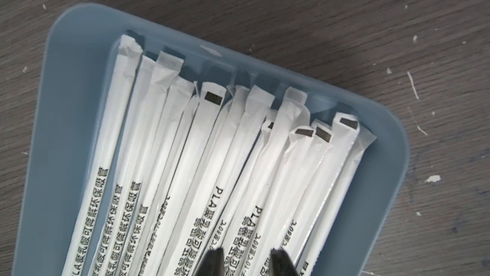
Would the hand remain short of the mid-counter storage box at pixel (x=85, y=33) following a 1.4 inches forward move along its axis?
yes
For the mid-counter storage box at pixel (x=85, y=33), what's the left/right correction for the gripper? Measure in inches. Use a full sentence.
The horizontal offset in the image from the tool tip to the mid-counter storage box at pixel (x=85, y=33) is 3.6 inches to the left.
To center the gripper's aim on the mid-counter storage box at pixel (x=85, y=33), which vertical direction in the camera picture? Use a full sentence.
To be aimed dead at the mid-counter storage box at pixel (x=85, y=33), I should move in my camera view up.
